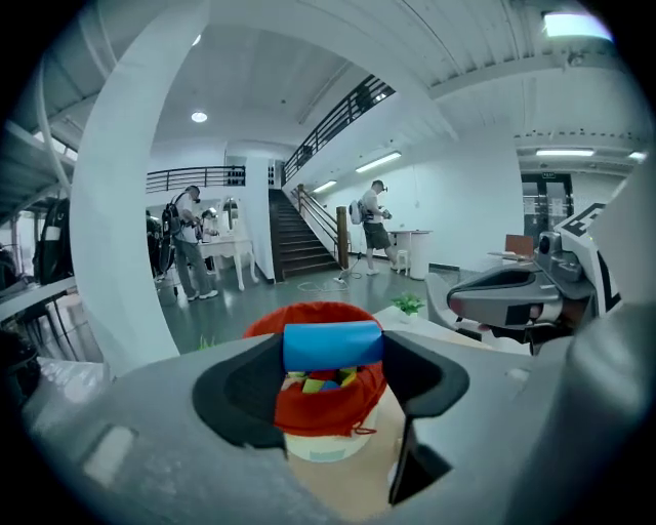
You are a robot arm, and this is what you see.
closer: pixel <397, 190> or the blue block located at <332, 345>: The blue block located at <332, 345>.
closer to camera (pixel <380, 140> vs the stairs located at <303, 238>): Pixel <380, 140>.
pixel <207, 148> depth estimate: 417 cm.
